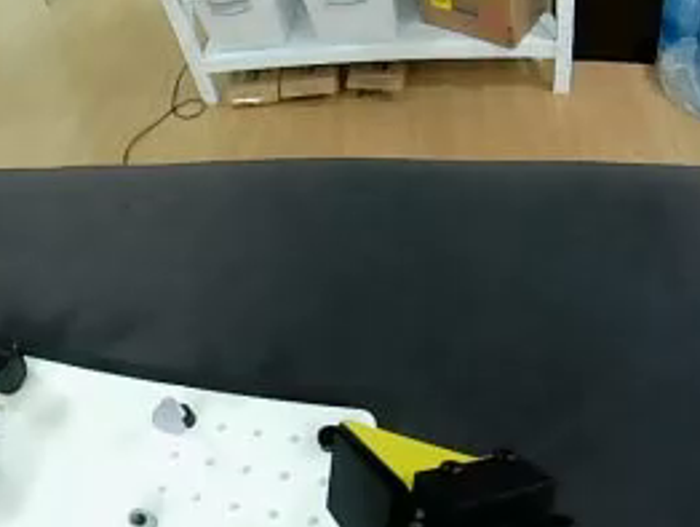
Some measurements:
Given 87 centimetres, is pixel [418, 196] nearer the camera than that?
Yes
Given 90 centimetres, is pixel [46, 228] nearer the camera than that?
Yes
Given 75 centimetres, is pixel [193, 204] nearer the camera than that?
Yes
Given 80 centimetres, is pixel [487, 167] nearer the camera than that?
Yes
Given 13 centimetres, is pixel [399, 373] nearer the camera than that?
No
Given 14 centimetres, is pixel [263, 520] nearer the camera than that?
No
